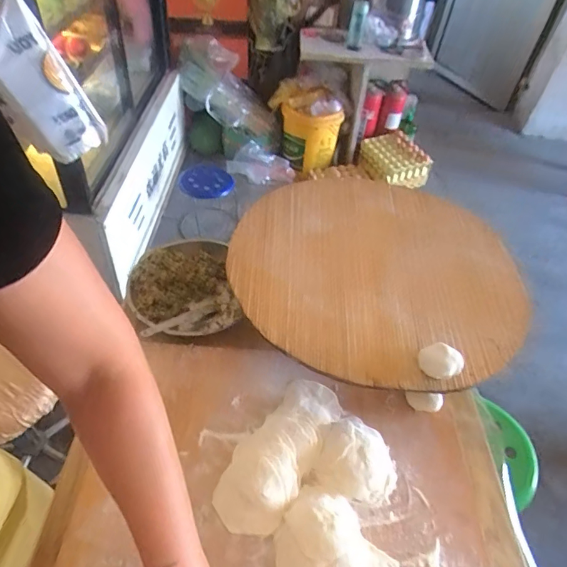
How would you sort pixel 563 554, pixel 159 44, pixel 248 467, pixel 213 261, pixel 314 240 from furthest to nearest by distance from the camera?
1. pixel 159 44
2. pixel 563 554
3. pixel 213 261
4. pixel 314 240
5. pixel 248 467

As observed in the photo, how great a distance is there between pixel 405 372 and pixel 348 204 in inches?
14.62

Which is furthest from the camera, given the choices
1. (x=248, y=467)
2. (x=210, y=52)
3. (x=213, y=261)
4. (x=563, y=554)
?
(x=210, y=52)

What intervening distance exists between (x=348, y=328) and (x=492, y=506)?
0.295 m

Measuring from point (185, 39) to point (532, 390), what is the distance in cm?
206.7

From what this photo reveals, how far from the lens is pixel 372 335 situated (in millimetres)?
595

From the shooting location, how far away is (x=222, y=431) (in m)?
0.609

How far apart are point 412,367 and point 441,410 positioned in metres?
0.120

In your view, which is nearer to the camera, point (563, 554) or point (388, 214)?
point (388, 214)

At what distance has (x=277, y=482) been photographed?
53.9 centimetres

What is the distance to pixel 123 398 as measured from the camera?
35.4 cm

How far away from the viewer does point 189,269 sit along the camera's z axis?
0.802 meters

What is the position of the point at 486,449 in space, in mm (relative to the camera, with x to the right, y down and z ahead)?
(288, 235, 623)

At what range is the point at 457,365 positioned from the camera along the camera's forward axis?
21.66 inches

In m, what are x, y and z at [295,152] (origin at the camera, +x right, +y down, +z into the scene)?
(0.062, -0.668, 2.236)

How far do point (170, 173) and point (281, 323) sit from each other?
5.075 ft

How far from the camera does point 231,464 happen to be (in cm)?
56.5

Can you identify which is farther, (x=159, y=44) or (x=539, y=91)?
(x=539, y=91)

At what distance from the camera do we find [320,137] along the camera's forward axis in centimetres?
210.4

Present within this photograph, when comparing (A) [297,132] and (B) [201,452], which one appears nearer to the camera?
(B) [201,452]

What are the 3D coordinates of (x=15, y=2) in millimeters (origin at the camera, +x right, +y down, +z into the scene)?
(-536, -564, 879)

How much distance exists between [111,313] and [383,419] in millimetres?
433

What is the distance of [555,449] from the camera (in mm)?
1393
